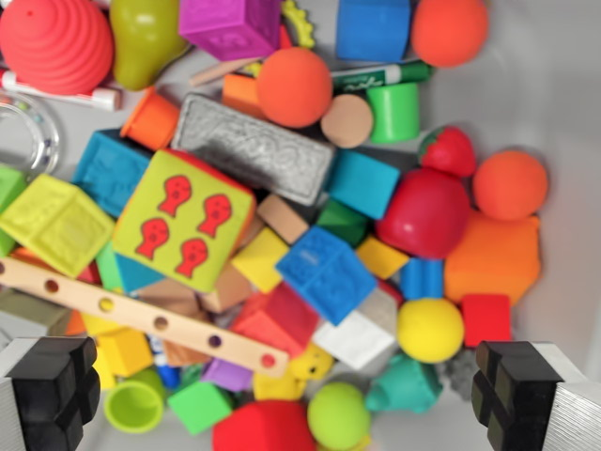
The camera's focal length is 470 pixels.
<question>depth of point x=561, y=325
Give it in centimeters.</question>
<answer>Approx. 40.9 cm.</answer>
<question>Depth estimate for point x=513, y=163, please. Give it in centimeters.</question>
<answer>Approx. 40.6 cm.</answer>
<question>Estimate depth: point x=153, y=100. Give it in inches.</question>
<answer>Approx. 15.2 in.</answer>
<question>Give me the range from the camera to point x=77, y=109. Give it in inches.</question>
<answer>Approx. 16.7 in.</answer>
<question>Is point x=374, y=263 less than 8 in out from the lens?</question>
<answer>No.</answer>
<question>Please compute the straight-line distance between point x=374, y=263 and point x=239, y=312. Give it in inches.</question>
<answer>Approx. 5.4 in.</answer>
